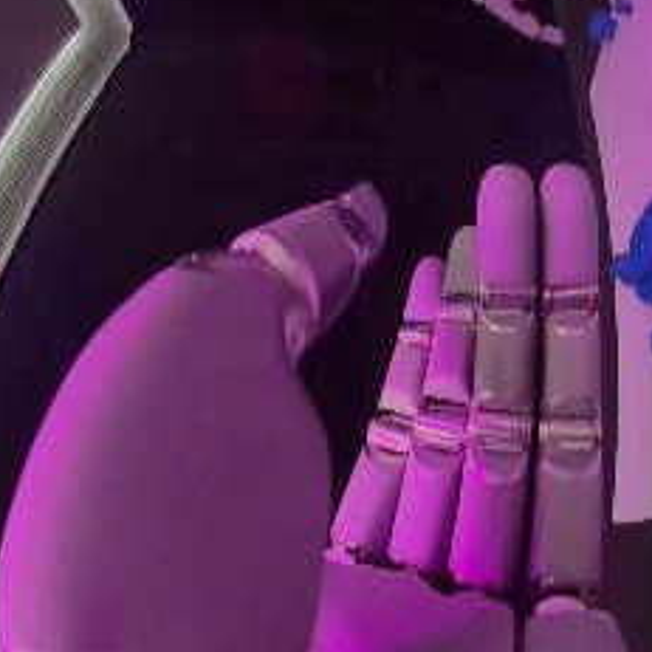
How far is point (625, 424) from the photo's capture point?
0.248 metres

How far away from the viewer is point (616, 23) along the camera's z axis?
0.859ft

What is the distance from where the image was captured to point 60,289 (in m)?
0.962

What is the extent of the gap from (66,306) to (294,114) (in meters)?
0.782

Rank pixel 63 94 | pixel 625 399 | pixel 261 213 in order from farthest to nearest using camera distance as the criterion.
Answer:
1. pixel 63 94
2. pixel 261 213
3. pixel 625 399

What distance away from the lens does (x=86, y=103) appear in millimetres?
1323

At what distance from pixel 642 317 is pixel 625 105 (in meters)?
0.160

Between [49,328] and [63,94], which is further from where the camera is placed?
[63,94]

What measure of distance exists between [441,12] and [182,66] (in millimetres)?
922

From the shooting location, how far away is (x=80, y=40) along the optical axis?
131.5 centimetres

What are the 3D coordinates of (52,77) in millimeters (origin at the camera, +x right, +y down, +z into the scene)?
(-1127, -839, 1216)

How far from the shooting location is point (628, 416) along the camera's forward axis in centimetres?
24.6

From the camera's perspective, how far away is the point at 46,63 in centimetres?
122.0

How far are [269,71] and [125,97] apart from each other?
62.5cm

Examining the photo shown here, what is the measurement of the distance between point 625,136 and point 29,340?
1.318m

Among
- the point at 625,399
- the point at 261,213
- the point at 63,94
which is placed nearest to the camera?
the point at 625,399

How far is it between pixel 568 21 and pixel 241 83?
964mm

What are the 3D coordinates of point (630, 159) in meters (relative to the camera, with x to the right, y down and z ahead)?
(0.269, -0.118, 0.264)

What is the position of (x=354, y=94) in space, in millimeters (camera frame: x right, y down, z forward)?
(80, -514, 989)

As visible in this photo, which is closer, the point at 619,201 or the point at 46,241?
the point at 619,201

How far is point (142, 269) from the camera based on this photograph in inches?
36.36

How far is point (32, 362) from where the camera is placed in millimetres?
886

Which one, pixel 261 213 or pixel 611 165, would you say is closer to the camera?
pixel 611 165
